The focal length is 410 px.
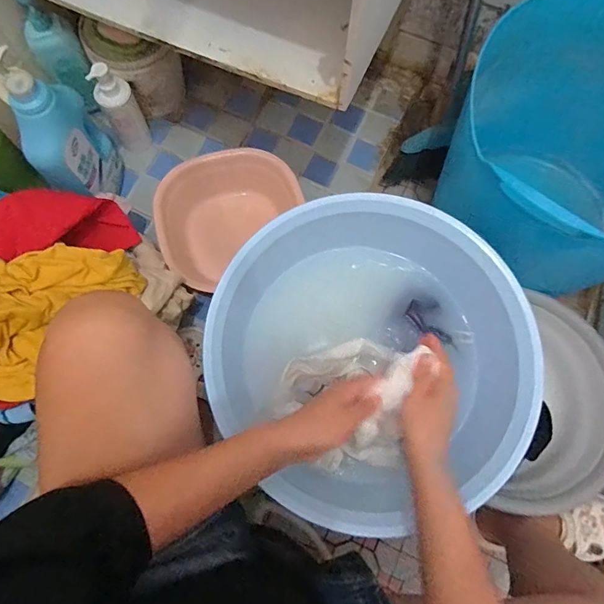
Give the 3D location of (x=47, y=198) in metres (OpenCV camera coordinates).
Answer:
(-0.405, -0.165, 0.628)

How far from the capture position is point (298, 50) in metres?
0.559

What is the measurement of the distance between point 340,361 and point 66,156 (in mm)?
554

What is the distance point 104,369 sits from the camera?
368mm

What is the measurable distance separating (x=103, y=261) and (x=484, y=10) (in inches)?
33.43

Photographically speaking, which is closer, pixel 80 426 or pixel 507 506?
pixel 80 426

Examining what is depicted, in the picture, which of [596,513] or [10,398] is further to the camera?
[596,513]

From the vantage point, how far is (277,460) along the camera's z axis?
0.381m

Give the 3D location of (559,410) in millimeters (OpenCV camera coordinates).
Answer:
(479, 200, 788)

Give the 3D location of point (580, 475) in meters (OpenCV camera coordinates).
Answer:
(0.439, 0.271, 0.674)

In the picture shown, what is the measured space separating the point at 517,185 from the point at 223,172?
550 mm

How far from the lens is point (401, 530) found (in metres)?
0.448

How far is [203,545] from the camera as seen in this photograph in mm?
434

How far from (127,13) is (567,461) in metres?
0.978

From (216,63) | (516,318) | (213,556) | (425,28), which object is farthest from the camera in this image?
(425,28)

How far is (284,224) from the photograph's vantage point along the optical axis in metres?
0.520

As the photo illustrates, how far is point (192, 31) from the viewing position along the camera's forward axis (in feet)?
1.817

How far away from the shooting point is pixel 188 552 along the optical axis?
16.55 inches

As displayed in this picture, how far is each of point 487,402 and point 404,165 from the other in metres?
0.553

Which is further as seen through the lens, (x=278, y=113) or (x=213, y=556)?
(x=278, y=113)

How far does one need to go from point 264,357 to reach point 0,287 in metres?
0.370

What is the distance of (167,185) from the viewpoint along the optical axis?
78.3 centimetres

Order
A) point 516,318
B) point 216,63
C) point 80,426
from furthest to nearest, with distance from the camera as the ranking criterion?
point 216,63
point 516,318
point 80,426
